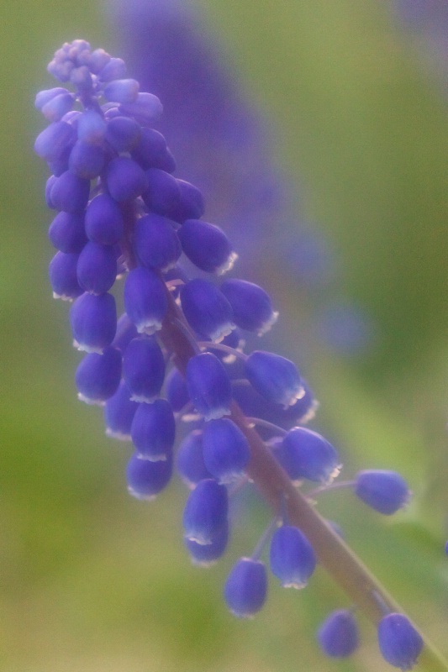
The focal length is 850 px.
At full length, the flower cluster at <186, 343> measures close to 5.7cm.
The flower cluster at <186, 343> has a width of 1.8cm.
The distance from the camera to the blue bell-shaped floret at <208, 385> is 7.1cm.
Taking depth into account, the purple flower bud at <274, 409> and the flower cluster at <186, 343> are 1.3cm apart.
